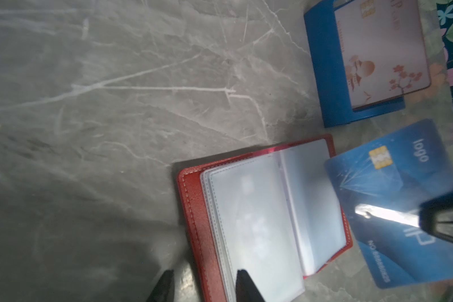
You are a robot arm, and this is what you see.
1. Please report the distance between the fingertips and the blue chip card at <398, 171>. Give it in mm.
124 mm.
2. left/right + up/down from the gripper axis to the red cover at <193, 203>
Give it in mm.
Left: 7 mm, up: 21 mm.
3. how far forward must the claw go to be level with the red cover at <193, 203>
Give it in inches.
1.3 in.
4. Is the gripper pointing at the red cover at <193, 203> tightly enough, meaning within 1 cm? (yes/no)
No.
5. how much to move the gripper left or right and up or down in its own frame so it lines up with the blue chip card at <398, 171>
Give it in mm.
Right: 112 mm, up: 39 mm.
